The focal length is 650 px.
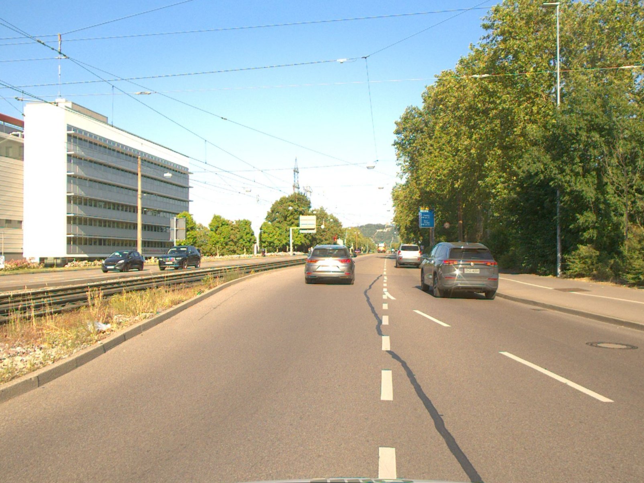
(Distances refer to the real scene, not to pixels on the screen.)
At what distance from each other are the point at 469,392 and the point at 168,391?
312cm

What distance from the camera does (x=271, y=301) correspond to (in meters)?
16.9

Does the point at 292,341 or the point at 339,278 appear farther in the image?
the point at 339,278

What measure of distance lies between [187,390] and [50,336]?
11.8 ft

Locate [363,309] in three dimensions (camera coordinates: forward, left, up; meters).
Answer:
(15.25, -0.97, -1.52)

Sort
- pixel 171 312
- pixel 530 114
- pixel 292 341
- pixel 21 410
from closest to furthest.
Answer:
pixel 21 410 → pixel 292 341 → pixel 171 312 → pixel 530 114

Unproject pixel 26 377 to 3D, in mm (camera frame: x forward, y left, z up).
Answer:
(6726, 3041, -1332)

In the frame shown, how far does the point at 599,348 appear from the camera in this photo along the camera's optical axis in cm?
994

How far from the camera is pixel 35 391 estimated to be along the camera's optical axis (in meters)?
6.52

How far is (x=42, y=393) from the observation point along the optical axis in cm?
652

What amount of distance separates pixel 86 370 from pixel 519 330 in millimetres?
7575

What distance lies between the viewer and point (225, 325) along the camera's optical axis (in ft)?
39.0

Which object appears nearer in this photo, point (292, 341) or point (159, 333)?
point (292, 341)

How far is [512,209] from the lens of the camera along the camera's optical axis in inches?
1385

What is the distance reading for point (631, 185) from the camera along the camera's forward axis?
27.8 metres

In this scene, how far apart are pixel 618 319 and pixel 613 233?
47.1 ft

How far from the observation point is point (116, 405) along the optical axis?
6109mm

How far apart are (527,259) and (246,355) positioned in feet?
89.6

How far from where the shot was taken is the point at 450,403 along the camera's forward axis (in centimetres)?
630

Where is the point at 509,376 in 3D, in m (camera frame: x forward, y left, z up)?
(7.59, -2.20, -1.51)

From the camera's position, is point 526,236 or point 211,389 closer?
point 211,389

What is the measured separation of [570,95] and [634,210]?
10.2 m

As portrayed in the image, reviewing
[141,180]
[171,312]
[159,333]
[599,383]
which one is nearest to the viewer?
[599,383]
